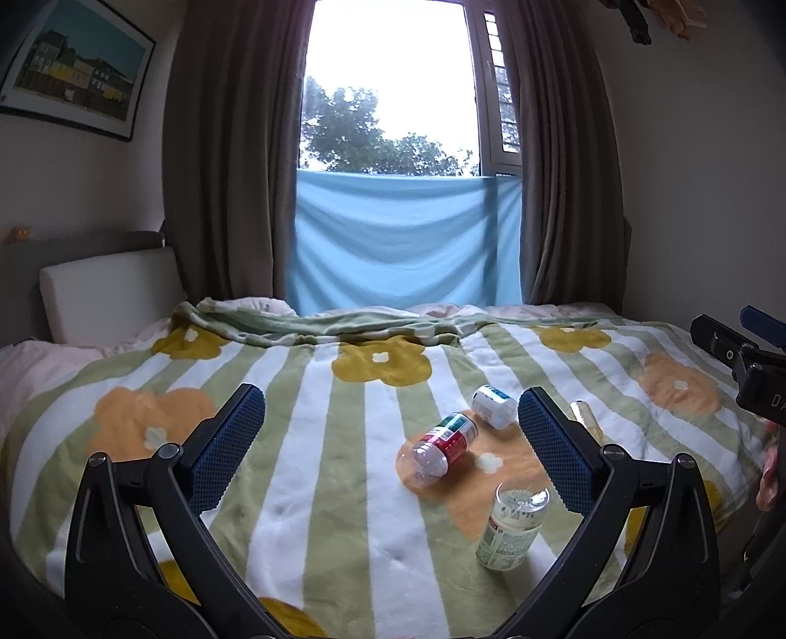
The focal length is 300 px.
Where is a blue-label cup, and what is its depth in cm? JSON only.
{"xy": [493, 405], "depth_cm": 48.3}
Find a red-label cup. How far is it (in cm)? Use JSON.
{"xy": [442, 445], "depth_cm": 37.8}
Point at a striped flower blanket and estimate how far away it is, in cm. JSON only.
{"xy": [343, 466], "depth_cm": 40.5}
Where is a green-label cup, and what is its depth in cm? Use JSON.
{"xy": [514, 529], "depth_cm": 21.0}
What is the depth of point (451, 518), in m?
0.30
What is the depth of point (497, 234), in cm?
134.7
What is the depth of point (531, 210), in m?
1.18
